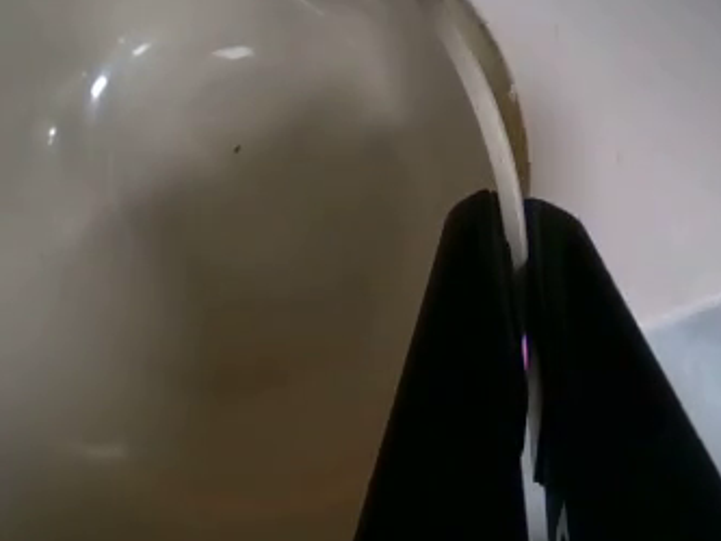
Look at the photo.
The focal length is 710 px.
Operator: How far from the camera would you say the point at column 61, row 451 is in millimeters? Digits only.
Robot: 175
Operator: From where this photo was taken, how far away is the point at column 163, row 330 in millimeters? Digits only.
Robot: 192
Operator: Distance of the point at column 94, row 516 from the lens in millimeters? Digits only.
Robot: 166
